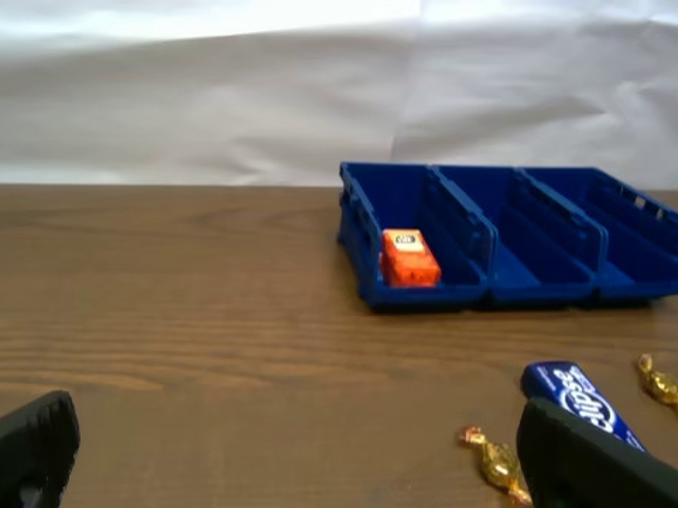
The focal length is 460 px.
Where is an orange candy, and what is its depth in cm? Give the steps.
Pixel: (408, 265)
Edges: (382, 256), (435, 259)
Size in the image = √((435 - 382)² + (259 - 256)²) = 53 px
Real size ≈ 4.6 cm
Distance = focal length · real size / size in the image = 460 · 4.6 / 53 = 39.9 cm
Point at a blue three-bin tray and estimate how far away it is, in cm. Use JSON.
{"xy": [547, 234], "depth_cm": 44.4}
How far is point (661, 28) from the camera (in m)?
0.56
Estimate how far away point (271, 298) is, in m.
0.41
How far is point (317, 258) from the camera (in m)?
0.47
